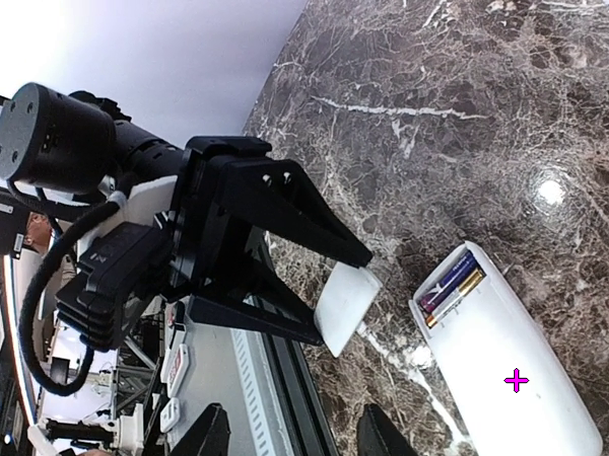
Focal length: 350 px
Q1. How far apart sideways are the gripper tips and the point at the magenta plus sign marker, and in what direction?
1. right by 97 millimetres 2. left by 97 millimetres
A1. 1

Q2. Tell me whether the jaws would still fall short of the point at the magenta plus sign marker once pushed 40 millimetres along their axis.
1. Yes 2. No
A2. 2

